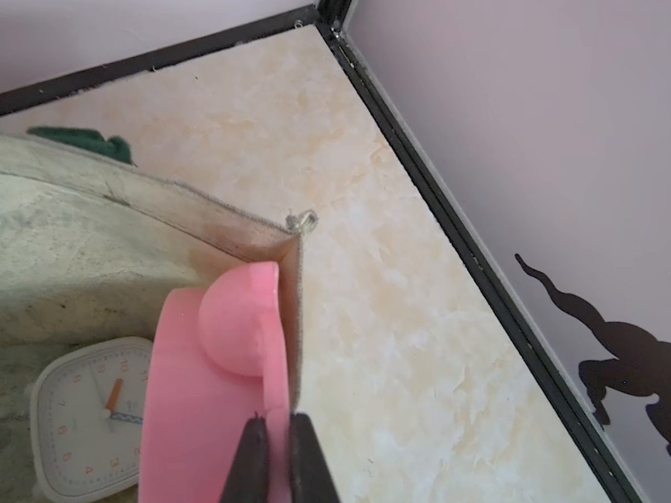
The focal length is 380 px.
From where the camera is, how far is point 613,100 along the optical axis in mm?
327

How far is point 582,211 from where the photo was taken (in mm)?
386

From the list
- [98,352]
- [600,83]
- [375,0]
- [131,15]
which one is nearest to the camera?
[98,352]

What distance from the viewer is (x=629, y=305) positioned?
15.23 inches

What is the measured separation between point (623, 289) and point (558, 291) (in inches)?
2.42

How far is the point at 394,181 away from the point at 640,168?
201mm

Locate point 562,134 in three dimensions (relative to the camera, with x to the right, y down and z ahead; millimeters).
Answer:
(201, -101, 370)

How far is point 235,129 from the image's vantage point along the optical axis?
0.389 meters

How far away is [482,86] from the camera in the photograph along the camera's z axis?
413 mm

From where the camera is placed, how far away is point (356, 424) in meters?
0.346

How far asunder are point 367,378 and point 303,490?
29.9cm

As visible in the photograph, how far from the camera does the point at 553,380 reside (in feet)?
1.462

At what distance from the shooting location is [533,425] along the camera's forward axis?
0.399 m

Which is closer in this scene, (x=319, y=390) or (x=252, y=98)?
(x=319, y=390)

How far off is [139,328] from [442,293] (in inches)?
11.51

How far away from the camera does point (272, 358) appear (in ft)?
0.339

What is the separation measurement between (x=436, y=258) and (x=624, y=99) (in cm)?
19.3

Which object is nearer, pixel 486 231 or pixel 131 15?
pixel 131 15

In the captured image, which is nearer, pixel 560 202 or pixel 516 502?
pixel 516 502

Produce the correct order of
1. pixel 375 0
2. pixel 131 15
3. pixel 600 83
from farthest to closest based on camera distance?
pixel 375 0 > pixel 131 15 > pixel 600 83

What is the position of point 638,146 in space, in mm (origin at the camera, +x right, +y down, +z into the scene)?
(232, -78, 328)

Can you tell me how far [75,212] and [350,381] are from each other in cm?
26.9

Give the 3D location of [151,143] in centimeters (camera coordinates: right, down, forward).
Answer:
(-18.9, -10.3, 35.4)
